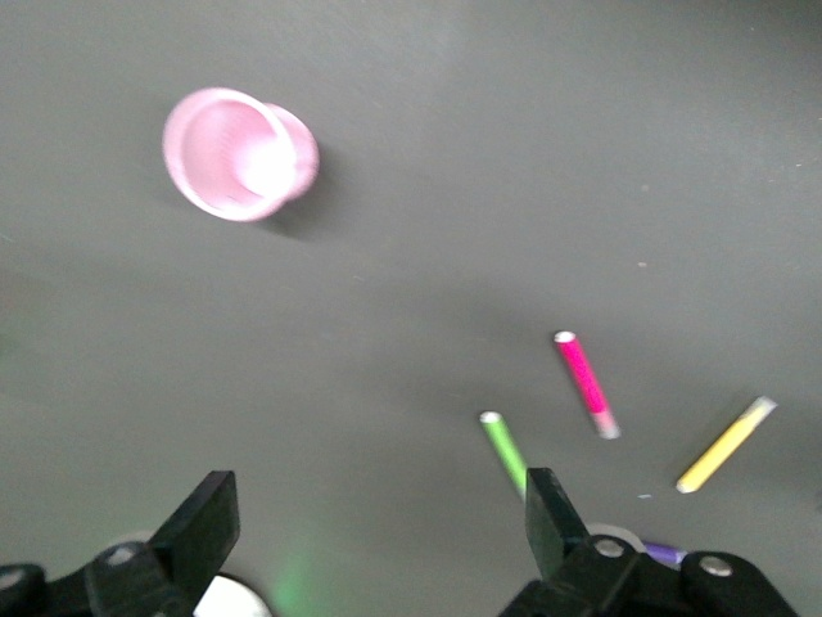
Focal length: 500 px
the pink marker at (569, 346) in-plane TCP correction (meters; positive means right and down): [0.163, -0.001]
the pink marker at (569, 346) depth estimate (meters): 0.493
